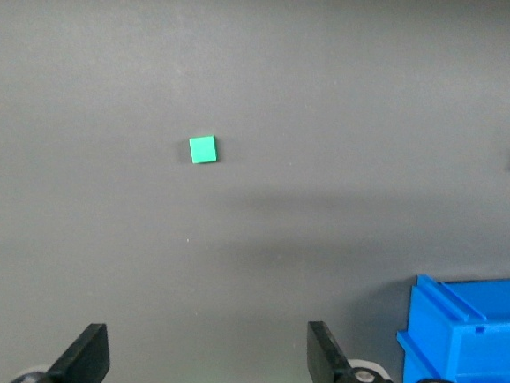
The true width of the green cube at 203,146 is 37 millimeters.
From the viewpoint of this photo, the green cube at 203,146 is 510 millimeters away.
